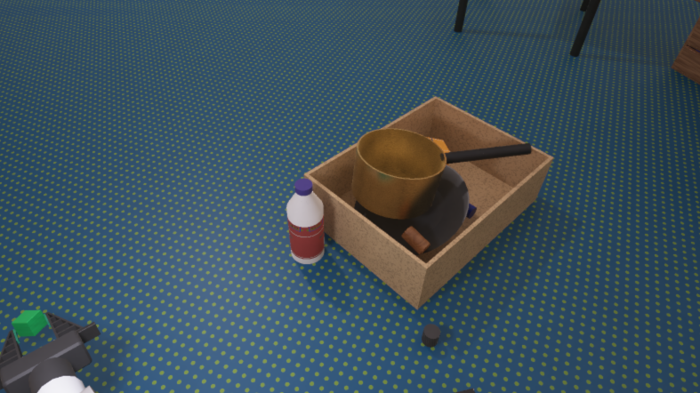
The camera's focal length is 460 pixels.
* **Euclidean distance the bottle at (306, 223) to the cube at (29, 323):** 0.414 m
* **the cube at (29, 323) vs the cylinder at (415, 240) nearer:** the cube
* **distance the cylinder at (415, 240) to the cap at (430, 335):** 0.168 m
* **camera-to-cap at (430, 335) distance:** 0.751 m
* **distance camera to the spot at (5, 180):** 1.022 m
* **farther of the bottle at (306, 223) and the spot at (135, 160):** the spot at (135, 160)
